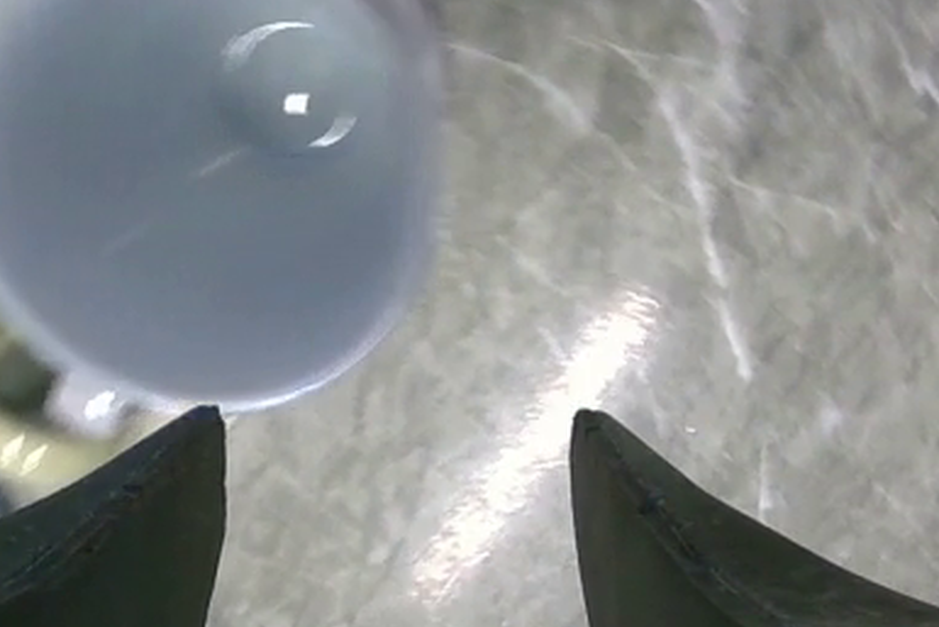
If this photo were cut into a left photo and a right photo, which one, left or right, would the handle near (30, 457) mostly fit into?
Left.

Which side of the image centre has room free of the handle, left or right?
Right.

